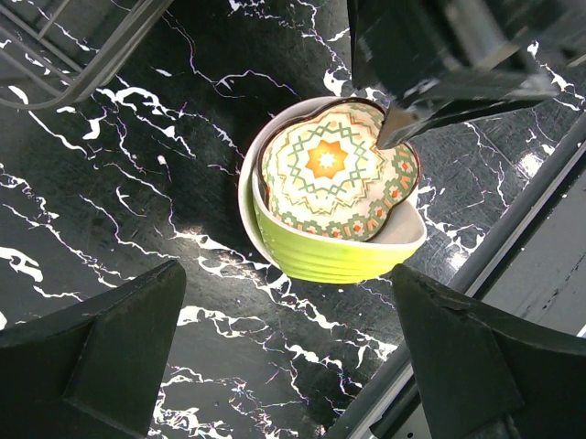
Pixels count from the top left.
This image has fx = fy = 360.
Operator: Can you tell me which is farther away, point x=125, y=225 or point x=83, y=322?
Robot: Point x=125, y=225
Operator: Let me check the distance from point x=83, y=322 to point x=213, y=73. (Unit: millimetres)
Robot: ~212 millimeters
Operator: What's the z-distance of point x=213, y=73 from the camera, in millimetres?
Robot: ~249 millimeters
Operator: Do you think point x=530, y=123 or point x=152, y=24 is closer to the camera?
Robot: Point x=152, y=24
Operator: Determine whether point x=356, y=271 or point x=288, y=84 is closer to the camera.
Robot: Point x=356, y=271
